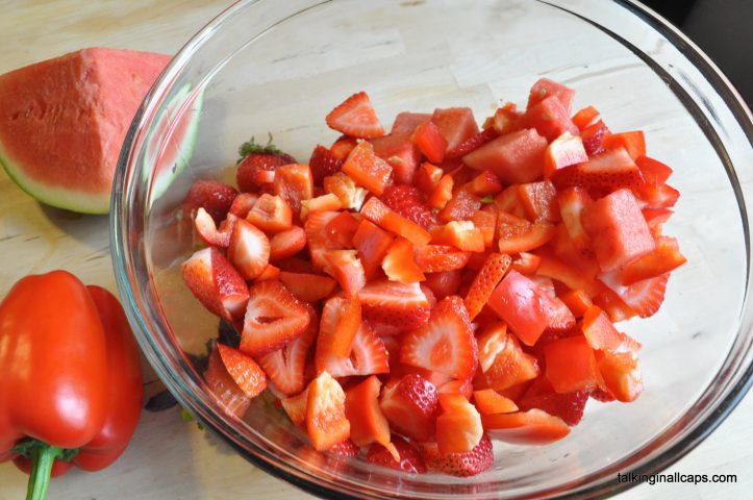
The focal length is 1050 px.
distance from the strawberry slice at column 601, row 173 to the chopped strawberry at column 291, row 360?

About 15.8 centimeters

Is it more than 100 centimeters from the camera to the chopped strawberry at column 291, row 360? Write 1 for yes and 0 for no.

0

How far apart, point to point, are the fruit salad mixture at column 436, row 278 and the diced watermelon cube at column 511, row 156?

About 6.6 centimeters

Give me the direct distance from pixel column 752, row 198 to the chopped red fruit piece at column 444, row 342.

About 15.4 centimeters

